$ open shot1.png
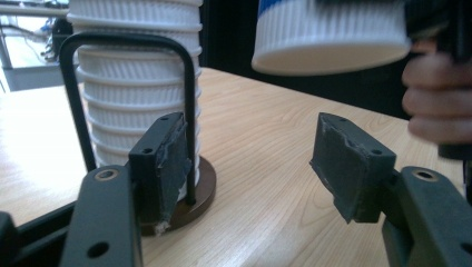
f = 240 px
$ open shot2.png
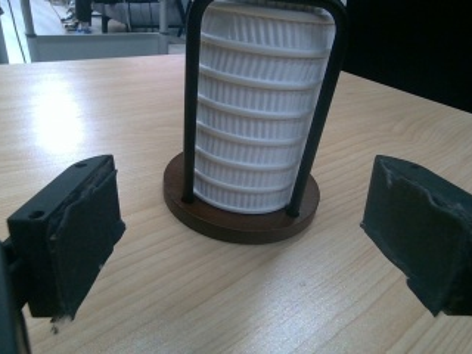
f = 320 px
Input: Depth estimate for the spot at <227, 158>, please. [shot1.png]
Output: 26.5 cm.
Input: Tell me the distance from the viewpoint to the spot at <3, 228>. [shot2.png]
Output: 17.2 cm.
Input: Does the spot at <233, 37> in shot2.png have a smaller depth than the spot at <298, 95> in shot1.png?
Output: Yep.
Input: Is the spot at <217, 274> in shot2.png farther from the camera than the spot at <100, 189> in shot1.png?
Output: Yep.
